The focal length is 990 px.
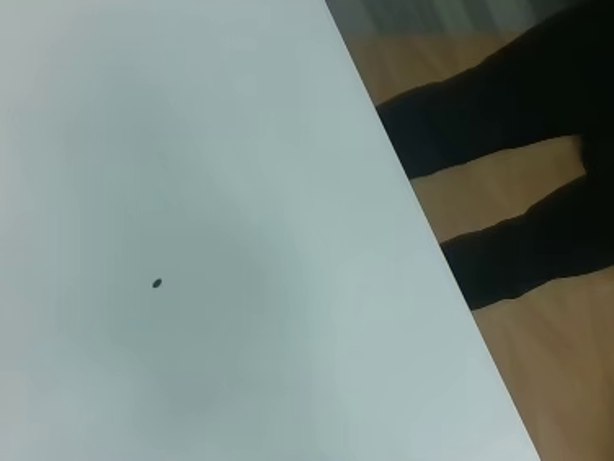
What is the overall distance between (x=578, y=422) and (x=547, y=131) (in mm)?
1427

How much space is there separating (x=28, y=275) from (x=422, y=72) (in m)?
2.377

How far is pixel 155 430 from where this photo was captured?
413mm

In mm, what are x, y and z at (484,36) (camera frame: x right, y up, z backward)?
(561, 611, -3238)

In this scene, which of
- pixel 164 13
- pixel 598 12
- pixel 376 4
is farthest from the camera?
pixel 376 4

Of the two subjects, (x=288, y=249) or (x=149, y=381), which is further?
(x=288, y=249)

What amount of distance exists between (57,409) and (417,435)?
27.3 cm

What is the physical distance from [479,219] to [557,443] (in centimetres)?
58.9

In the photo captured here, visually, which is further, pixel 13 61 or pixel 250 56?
pixel 250 56

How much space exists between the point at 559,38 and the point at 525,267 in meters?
0.345

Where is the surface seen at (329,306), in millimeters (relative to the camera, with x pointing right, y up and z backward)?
(13, -43, -566)

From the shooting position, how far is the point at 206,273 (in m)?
0.486

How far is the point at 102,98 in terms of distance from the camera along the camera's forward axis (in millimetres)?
476

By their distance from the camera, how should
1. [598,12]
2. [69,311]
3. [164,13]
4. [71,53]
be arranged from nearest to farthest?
[69,311], [71,53], [164,13], [598,12]

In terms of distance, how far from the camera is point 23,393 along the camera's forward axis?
36.6cm

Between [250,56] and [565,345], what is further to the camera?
[565,345]

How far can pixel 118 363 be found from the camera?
16.21 inches

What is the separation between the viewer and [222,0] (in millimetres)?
607

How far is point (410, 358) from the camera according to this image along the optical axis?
0.618m

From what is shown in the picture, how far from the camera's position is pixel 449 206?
239.7cm

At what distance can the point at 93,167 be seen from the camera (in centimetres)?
45.0

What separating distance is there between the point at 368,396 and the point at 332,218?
0.114 metres

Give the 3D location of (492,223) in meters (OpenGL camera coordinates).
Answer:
(0.475, 0.018, -2.573)
